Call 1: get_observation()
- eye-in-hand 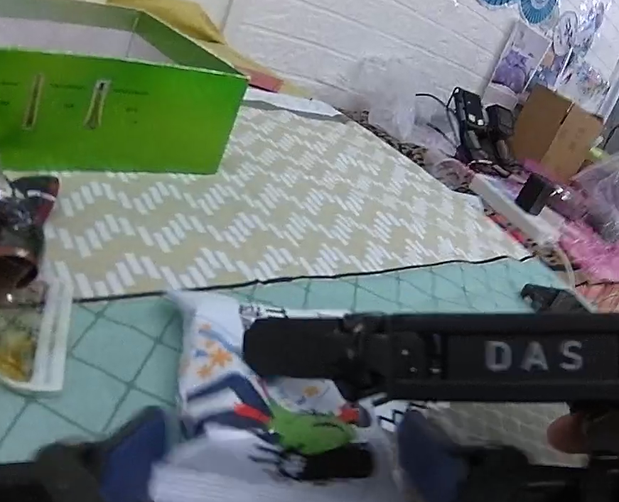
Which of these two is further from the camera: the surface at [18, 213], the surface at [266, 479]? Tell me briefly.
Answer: That's the surface at [18, 213].
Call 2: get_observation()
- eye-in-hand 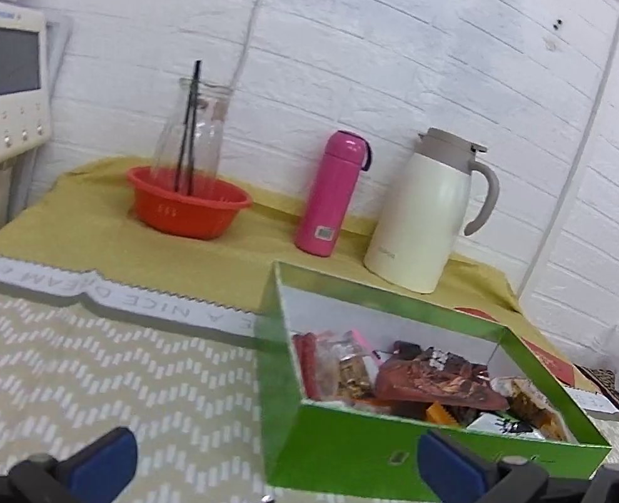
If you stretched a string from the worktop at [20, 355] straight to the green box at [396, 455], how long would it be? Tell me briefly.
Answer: Around 27.0 cm.
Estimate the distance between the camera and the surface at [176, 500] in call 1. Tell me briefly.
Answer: The surface at [176, 500] in call 1 sits about 12.5 cm away.
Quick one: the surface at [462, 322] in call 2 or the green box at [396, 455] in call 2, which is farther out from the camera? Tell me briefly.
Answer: I'd go with the surface at [462, 322] in call 2.
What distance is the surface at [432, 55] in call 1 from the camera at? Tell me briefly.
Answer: Looks like 125.0 cm.
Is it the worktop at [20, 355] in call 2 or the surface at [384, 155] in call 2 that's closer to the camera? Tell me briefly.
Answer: The worktop at [20, 355] in call 2 is nearer the lens.
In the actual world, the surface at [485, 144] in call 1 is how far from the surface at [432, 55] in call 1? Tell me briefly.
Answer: I get 26.4 cm.
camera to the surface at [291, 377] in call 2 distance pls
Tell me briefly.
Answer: Looks like 27.0 cm.
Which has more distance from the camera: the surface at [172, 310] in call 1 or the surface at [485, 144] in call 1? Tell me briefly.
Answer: My answer is the surface at [485, 144] in call 1.
